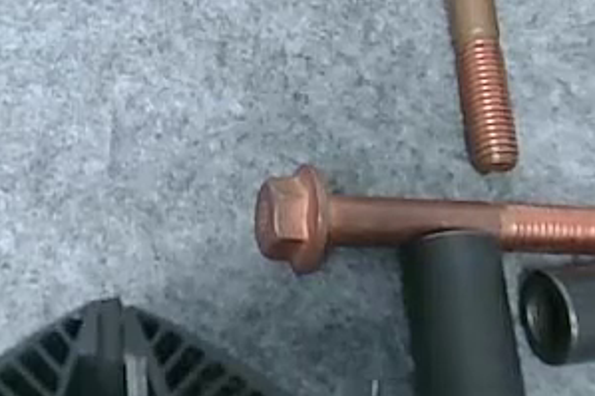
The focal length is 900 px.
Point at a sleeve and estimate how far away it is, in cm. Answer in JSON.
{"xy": [464, 329], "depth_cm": 15.8}
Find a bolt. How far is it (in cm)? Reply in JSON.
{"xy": [440, 221], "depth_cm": 17.2}
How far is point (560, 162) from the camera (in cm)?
19.1
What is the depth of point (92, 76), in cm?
18.9
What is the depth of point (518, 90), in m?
0.198
